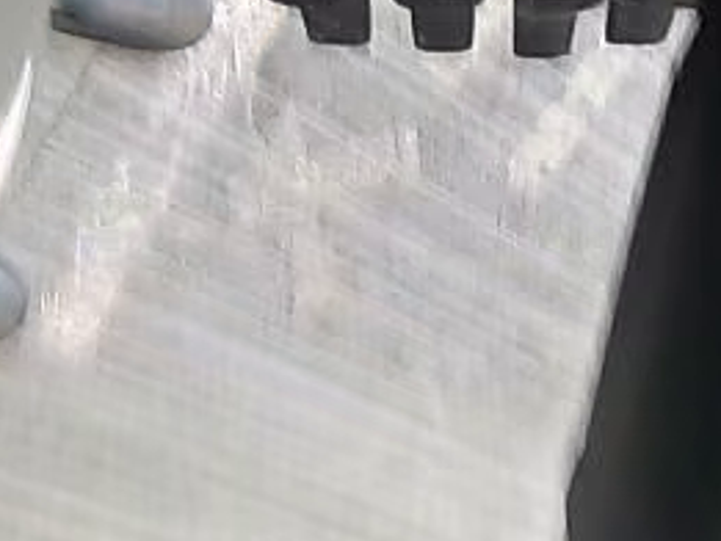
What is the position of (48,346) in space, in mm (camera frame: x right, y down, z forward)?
(-232, 55, 662)

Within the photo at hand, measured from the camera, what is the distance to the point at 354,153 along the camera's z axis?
0.647 meters

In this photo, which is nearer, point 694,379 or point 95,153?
point 694,379

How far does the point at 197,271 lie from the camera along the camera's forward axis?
0.661 metres

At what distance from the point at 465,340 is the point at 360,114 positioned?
22.8 centimetres

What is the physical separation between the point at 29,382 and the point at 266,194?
228mm

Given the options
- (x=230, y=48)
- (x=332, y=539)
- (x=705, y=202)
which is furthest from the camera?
(x=332, y=539)

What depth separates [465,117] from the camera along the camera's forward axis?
2.139 ft

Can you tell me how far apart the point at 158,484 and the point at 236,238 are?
22.3 cm

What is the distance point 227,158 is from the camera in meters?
0.631

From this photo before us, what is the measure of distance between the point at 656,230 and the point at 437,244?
2.069 feet

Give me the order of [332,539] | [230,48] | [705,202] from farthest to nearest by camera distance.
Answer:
[332,539] > [230,48] > [705,202]

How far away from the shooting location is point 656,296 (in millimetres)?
61

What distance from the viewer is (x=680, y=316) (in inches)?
2.26

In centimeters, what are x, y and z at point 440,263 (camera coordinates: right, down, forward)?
(6.8, -0.6, 69.9)

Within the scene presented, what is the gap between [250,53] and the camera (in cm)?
60.5

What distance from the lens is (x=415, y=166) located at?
2.167 feet

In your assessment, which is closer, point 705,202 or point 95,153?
point 705,202

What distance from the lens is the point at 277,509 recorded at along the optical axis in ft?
2.492

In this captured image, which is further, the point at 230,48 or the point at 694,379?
the point at 230,48

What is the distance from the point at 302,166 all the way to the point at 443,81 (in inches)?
5.10

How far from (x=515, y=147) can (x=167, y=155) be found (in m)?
0.274

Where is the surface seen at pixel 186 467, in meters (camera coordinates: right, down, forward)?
(-0.142, 0.162, 0.725)
